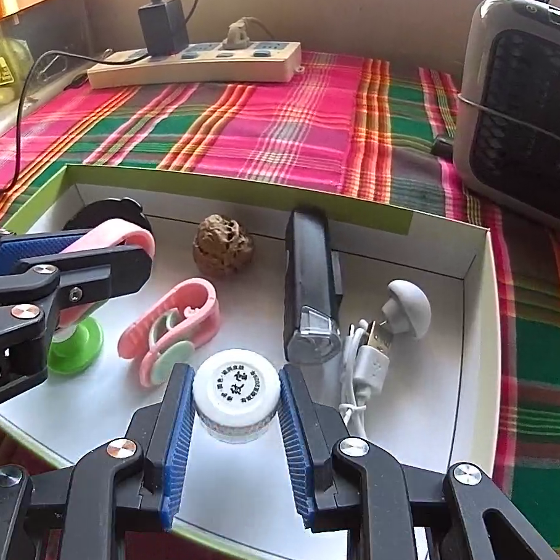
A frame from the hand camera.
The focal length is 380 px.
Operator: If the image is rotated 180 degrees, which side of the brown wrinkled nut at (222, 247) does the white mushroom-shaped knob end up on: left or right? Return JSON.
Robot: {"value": "left"}
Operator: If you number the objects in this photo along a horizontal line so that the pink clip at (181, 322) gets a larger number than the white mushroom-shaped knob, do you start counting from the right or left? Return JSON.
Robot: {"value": "right"}
